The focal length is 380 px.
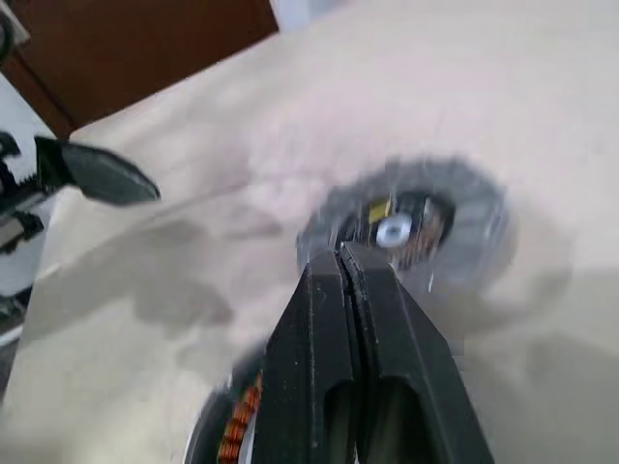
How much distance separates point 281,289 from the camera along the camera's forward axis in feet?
0.69

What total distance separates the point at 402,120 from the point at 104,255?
10.04 inches

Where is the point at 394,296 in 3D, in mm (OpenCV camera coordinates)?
(17, 12, 72)

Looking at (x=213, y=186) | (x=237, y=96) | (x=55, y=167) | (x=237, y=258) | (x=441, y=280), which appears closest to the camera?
(x=441, y=280)

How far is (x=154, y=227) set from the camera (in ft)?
1.00

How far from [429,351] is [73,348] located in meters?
0.24

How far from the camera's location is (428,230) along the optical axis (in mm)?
164

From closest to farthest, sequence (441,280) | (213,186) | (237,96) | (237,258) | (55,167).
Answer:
1. (441,280)
2. (55,167)
3. (237,258)
4. (213,186)
5. (237,96)

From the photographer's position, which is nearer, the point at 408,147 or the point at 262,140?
the point at 408,147

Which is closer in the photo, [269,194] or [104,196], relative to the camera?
[104,196]

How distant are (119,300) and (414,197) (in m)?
0.20

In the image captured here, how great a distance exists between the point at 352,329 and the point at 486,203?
0.371 ft

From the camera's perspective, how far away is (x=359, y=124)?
30.7 cm

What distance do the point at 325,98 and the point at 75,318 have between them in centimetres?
27.5

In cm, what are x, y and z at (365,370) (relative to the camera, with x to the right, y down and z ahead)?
(0.9, 2.2, 6.1)

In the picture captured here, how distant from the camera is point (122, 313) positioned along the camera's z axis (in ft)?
0.80

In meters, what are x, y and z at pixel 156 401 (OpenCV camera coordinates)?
(-0.073, 0.083, 0.186)

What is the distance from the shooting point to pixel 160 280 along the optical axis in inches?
9.95

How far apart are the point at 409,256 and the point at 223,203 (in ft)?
0.57

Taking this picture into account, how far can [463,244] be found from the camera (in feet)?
0.48

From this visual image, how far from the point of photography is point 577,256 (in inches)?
6.45

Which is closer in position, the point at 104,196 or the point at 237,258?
the point at 104,196

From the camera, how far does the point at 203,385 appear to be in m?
0.18
